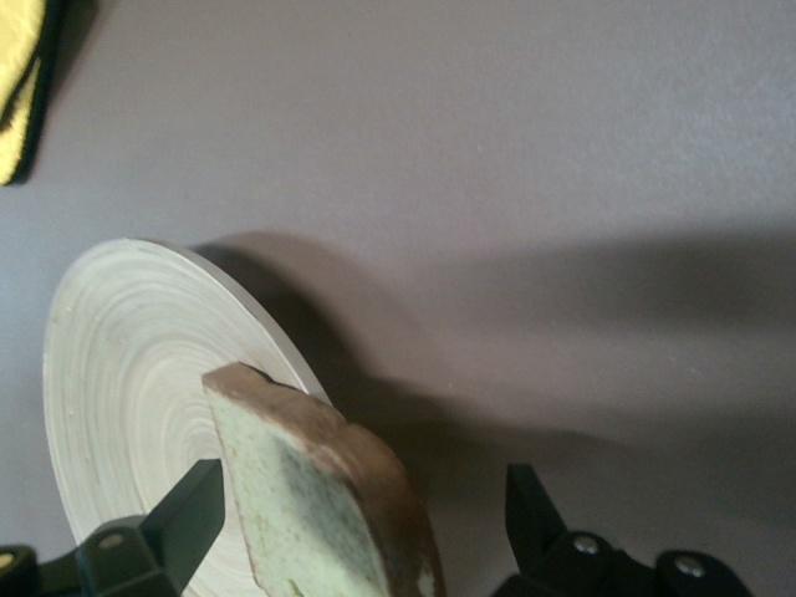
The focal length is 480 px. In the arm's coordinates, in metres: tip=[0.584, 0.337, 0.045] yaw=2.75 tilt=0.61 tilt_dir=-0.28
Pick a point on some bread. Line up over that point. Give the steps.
Bread: at (325, 499)
Spot straight below the gripper: (369, 475)
Gap right in the picture: about -0.006 m
Gap up in the picture: about -0.002 m
Picture right, in the arm's axes = (cos(yaw), sin(yaw)) = (cos(2.75), sin(2.75)) = (-0.924, 0.382)
Picture up, in the arm's axes = (-sin(yaw), cos(yaw)) = (-0.382, -0.924)
Move = gap right * picture right + gap up * picture up = -0.006 * (-0.924, 0.382) + (-0.002) * (-0.382, -0.924) = (0.006, 0.000) m
Goal = tip + move = (0.584, 0.337) + (0.006, 0.000) = (0.590, 0.337) m
Length of the move = sqrt(0.006^2 + 0.000^2) = 0.006 m
Lined up already (within 0.02 m)? 0.006 < 0.02, so yes
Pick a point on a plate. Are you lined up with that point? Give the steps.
Plate: at (123, 361)
Spot straight below the gripper: (369, 475)
Gap right in the picture: about -0.224 m
Gap up in the picture: about -0.004 m
Picture right, in the arm's axes = (cos(yaw), sin(yaw)) = (cos(2.75), sin(2.75)) = (-0.924, 0.382)
Picture up, in the arm's axes = (-sin(yaw), cos(yaw)) = (-0.382, -0.924)
Move = gap right * picture right + gap up * picture up = -0.224 * (-0.924, 0.382) + (-0.004) * (-0.382, -0.924) = (0.209, -0.082) m
Goal = tip + move = (0.584, 0.337) + (0.209, -0.082) = (0.793, 0.255) m
Length of the move = sqrt(0.209^2 + (-0.082)^2) = 0.225 m
Lined up (within 0.02 m)? 0.225 >= 0.02, so no
